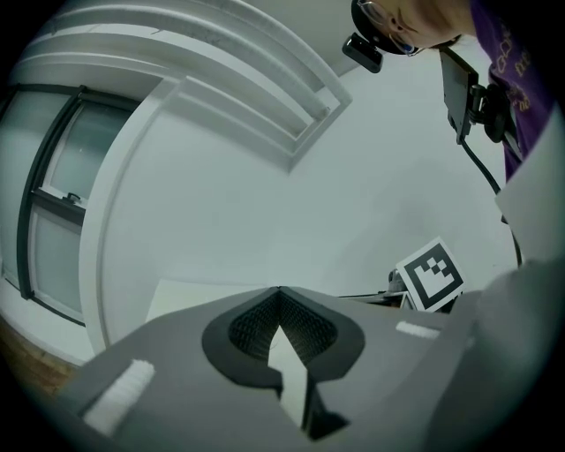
(1) i need the depth for pixel (x=347, y=176)
Solution: 623 mm
(2) i need the depth for pixel (x=324, y=275)
Solution: 584 mm
(3) i need the depth for pixel (x=346, y=242)
Solution: 550 mm
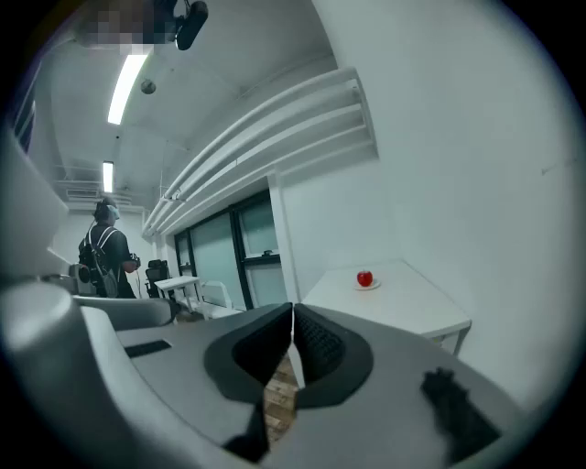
(4) i need the depth for pixel (x=176, y=254)
Solution: 3142 mm
(5) i need the depth for pixel (x=273, y=117)
Solution: 1243 mm
(6) i need the depth for pixel (x=373, y=245)
Solution: 995 mm
